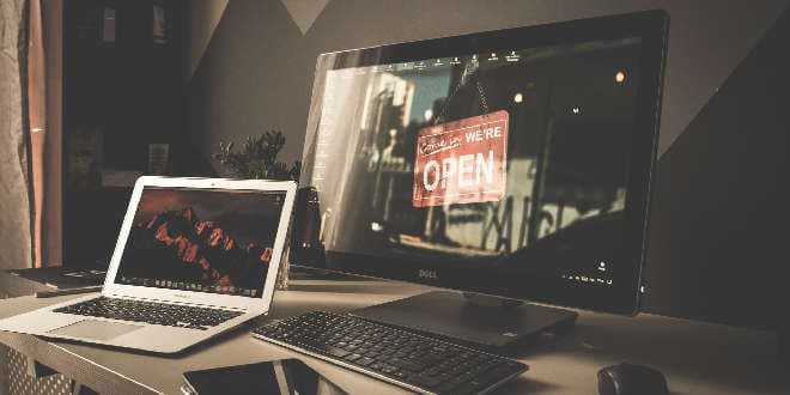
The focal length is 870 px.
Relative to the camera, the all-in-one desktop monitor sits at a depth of 112.1 centimeters.
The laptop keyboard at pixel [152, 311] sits 114.0 centimeters from the camera.
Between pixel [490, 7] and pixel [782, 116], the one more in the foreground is pixel [782, 116].
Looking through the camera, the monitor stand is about 114.8 centimeters away.
